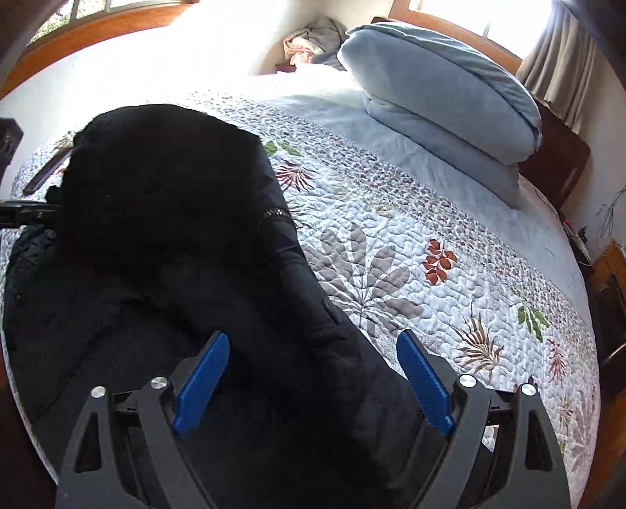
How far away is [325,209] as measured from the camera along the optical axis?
347 mm

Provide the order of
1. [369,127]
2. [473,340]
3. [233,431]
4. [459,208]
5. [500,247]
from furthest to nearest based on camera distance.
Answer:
[369,127]
[459,208]
[500,247]
[473,340]
[233,431]

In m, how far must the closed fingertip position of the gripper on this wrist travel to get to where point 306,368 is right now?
0.042

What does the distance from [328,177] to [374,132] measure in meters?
0.372

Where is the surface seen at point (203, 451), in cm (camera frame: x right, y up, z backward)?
(-7.6, -12.7, -11.7)

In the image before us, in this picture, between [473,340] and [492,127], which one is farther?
[492,127]

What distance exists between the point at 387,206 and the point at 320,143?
22.2cm

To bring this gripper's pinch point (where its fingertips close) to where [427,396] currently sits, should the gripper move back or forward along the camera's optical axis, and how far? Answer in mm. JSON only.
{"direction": "back", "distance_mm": 51}

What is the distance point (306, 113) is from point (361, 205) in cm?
42.3

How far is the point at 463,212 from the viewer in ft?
1.490

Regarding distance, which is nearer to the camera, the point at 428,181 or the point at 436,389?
the point at 436,389

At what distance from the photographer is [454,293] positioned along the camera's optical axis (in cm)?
29.6

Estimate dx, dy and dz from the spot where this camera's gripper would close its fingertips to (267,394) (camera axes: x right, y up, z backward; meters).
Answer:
(-0.035, -0.058, -0.029)

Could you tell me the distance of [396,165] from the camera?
519mm

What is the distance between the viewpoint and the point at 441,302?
0.924ft

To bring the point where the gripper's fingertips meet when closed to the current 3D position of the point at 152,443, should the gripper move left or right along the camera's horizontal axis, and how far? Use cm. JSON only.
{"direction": "left", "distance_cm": 4.4}

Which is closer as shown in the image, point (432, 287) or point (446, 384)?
point (446, 384)

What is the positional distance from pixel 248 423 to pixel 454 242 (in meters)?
0.410

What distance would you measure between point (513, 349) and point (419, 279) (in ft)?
0.610

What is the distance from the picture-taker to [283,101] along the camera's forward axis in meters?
0.619

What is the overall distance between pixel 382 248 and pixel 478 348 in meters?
0.191

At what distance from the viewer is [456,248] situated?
1.200 feet

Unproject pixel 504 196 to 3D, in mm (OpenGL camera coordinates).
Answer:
(618, 228, -569)

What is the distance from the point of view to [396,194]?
0.435 metres

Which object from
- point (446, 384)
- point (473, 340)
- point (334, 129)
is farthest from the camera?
point (334, 129)

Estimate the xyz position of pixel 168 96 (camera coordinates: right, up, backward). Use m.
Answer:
(-0.455, 0.537, -0.509)

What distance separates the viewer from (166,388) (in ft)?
0.208
